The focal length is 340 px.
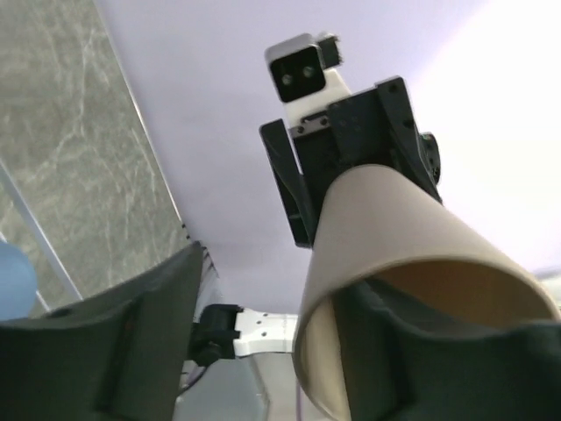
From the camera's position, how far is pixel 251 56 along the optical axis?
687mm

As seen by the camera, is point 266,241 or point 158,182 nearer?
point 158,182

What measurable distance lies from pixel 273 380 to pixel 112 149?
840mm

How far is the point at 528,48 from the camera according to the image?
651 mm

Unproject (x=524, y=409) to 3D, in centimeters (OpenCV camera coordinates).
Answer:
(2.6, 2.1, 3.7)

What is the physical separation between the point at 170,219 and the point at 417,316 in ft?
2.299

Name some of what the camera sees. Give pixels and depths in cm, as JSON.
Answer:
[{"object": "beige cup", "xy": [386, 219], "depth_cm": 12.8}]

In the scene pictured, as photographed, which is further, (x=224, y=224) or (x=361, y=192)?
(x=224, y=224)

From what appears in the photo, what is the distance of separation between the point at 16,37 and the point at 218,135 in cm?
37.9

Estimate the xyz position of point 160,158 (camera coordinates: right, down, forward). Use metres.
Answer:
(-0.267, -0.123, 0.771)

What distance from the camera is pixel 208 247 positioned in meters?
0.864

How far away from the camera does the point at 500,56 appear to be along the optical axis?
0.660 meters

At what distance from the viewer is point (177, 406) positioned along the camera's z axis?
0.606m

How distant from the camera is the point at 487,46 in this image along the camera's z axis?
65.4cm

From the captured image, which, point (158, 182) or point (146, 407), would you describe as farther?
point (158, 182)

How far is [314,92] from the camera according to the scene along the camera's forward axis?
0.285 metres

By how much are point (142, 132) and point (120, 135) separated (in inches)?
3.03

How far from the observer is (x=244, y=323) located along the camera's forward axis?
0.555 metres
